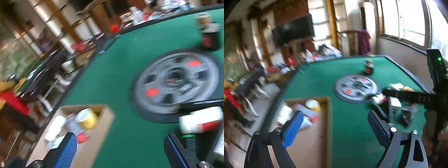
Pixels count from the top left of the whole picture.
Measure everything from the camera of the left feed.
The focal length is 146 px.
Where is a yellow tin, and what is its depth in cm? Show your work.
Location: (86, 119)
Edges: (79, 125), (95, 113)
Size in the image = √((95 - 79)² + (125 - 113)²) = 20 px
True size ≈ 4.8 cm
Distance from the camera = focal length × true size / size in the image = 146 × 4.8 / 20 = 35.0 cm
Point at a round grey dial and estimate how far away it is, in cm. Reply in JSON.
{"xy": [177, 84], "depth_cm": 29.1}
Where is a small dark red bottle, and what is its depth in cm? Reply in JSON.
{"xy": [209, 34], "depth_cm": 26.9}
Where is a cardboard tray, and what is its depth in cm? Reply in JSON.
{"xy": [98, 136], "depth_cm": 28.3}
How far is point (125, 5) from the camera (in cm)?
202.4
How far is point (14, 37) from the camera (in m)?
2.51
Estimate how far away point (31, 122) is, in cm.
170.8
